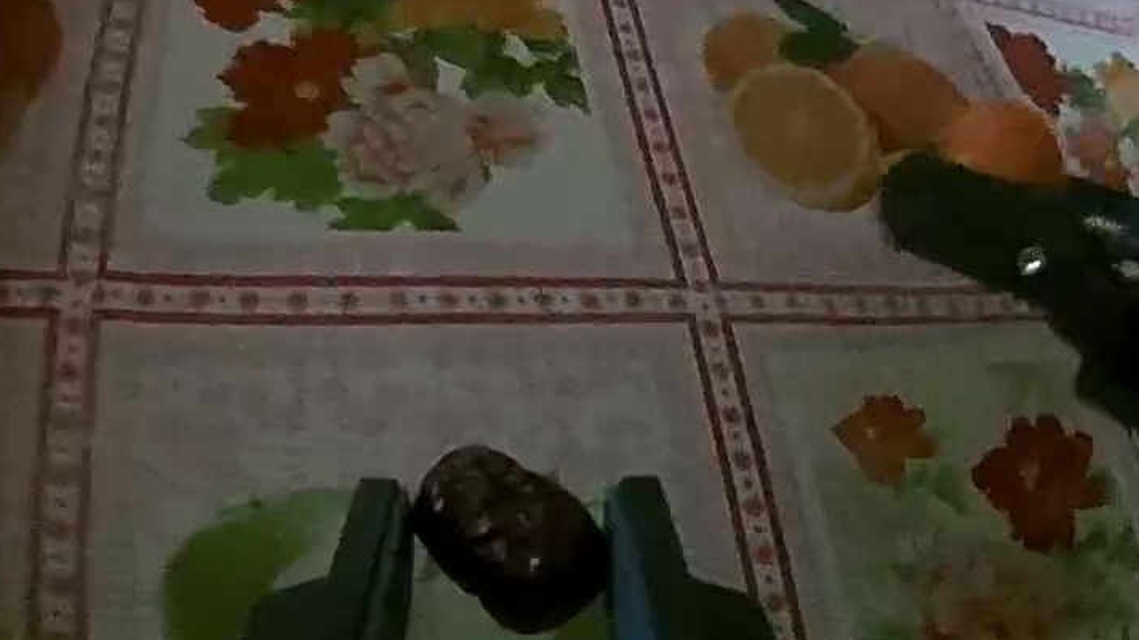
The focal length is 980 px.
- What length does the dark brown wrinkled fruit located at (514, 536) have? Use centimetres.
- 2.6 centimetres
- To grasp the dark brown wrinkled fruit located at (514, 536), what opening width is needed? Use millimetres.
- 18 millimetres
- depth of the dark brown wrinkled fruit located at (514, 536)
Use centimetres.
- 11.2 centimetres
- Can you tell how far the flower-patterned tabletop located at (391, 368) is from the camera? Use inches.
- 6.8 inches
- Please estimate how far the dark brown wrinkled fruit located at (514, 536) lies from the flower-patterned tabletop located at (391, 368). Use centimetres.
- 6.5 centimetres
